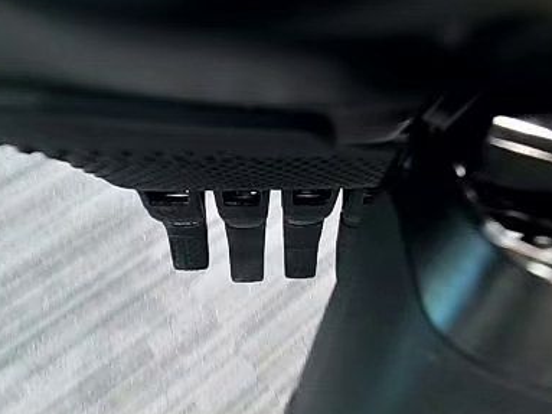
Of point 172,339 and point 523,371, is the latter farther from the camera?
no

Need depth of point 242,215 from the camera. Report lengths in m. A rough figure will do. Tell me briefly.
Looks like 0.14 m.

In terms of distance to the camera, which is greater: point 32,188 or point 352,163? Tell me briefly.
Point 32,188.

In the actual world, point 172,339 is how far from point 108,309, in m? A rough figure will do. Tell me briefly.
Roughly 0.09 m.

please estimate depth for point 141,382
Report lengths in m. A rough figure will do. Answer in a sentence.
That's 0.56 m.

